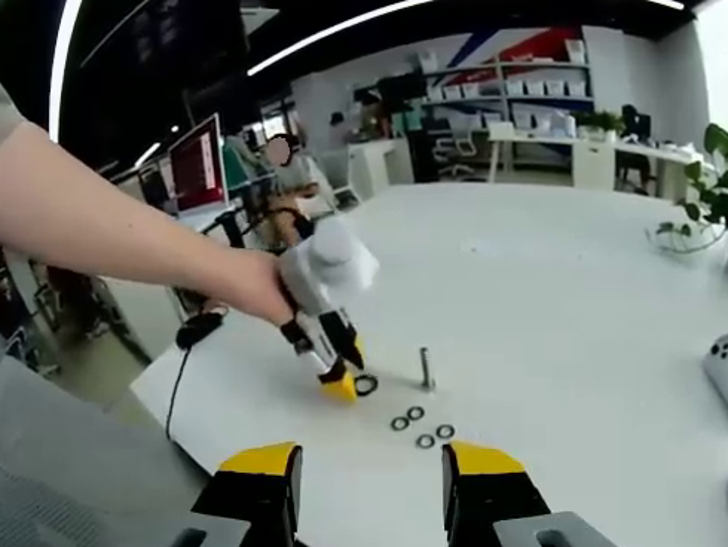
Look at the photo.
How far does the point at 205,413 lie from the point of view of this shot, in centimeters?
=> 37 cm
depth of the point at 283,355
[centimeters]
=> 45 cm
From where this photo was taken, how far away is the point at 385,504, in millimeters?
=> 222 mm
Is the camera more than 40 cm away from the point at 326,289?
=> No
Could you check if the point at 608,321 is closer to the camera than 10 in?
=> No
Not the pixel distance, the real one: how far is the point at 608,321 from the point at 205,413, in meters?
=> 0.58 m
